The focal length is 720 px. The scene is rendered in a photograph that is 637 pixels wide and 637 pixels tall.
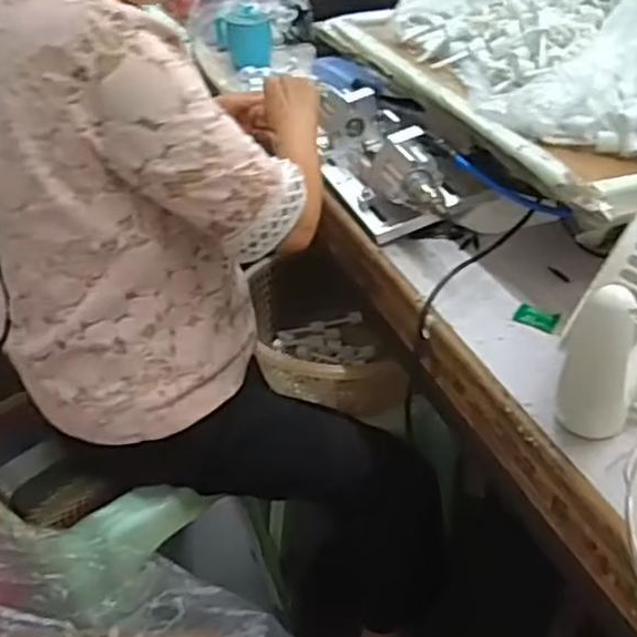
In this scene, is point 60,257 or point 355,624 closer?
point 60,257

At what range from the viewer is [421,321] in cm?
72.8

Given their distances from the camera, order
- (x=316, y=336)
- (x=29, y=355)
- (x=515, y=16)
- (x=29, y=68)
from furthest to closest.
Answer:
(x=316, y=336) → (x=515, y=16) → (x=29, y=355) → (x=29, y=68)

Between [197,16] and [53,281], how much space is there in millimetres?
892

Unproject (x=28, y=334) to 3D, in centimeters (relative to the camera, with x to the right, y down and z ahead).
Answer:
(-31.9, 1.8, 82.6)

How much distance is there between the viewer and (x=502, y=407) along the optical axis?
2.014ft

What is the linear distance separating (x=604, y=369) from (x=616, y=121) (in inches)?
13.43

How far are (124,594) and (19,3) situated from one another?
598 mm

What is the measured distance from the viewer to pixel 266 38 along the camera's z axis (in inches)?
52.63

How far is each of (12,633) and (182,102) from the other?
1.831ft

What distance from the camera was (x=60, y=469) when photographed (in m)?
0.939

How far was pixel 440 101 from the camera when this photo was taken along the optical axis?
86.7 cm

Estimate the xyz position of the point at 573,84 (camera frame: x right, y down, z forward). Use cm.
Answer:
(26.3, -24.0, 73.7)

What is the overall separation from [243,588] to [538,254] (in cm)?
88.3

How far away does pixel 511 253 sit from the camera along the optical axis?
872mm

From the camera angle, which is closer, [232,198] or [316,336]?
[232,198]

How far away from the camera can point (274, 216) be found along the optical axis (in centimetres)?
72.2

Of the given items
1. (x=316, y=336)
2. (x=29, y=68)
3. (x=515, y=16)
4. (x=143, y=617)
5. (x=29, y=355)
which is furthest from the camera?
(x=316, y=336)

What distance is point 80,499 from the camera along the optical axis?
0.889m

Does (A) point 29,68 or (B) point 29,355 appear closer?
(A) point 29,68

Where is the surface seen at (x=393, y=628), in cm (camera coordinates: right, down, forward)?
(10.8, 44.8, 101.1)

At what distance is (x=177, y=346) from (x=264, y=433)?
0.192 metres

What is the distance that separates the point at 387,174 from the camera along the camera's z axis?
0.840 m
